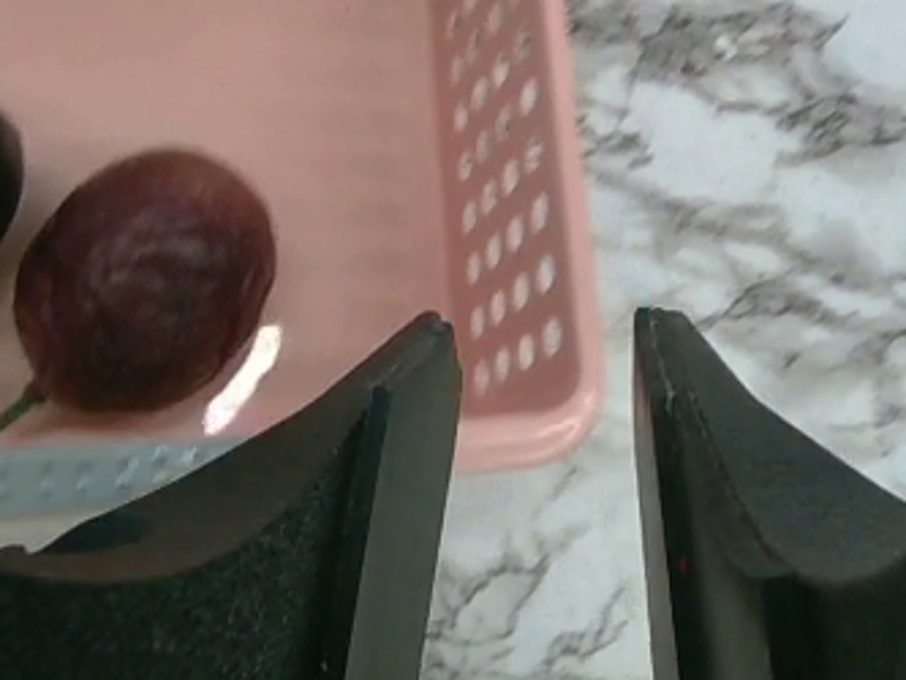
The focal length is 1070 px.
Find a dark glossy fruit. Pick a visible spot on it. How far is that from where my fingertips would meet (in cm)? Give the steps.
Where the fingertips would meet: pixel (543, 332), depth ≈ 14.9 cm
Dark glossy fruit: pixel (145, 278), depth ≈ 22.9 cm
Forward = object depth - fingertip depth = 22.9 - 14.9 = 8.0 cm
Right of the fingertips ≈ -9.0 cm
Down from the fingertips ≈ -0.1 cm
Total distance = sqrt(forward^2 + right^2 + down^2) = sqrt(8.0^2 + (-9.0)^2 + (-0.1)^2) = 12.0 cm
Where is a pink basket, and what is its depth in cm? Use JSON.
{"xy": [371, 36], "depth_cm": 32.6}
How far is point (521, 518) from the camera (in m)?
0.296
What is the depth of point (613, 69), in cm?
35.7
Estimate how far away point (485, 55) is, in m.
0.289
